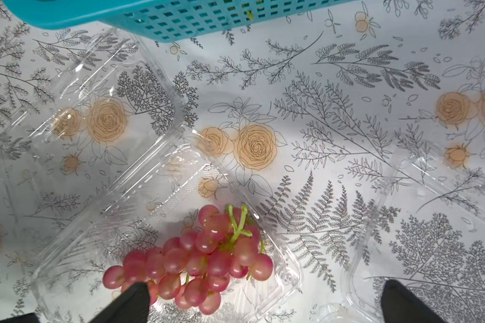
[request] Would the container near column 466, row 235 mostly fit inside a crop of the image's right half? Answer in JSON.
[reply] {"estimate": "yes"}
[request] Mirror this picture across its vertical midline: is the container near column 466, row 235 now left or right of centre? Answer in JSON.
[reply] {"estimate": "left"}
